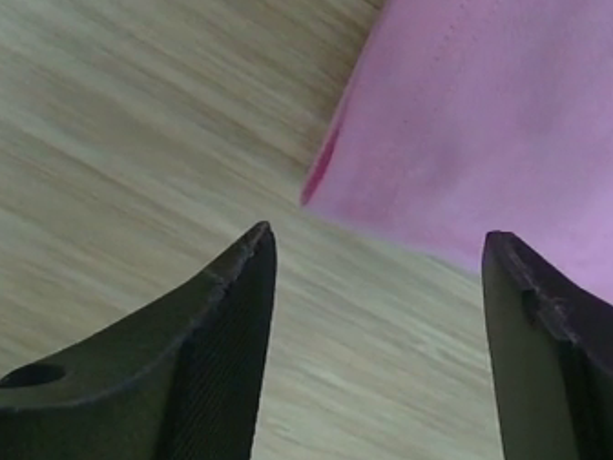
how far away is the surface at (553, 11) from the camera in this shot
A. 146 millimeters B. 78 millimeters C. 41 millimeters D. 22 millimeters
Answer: A.
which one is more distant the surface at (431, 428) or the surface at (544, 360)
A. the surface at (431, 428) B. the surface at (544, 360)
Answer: A.
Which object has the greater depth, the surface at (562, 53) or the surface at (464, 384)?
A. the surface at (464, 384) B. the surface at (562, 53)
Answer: A.
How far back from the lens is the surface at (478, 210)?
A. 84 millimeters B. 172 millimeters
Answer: B.
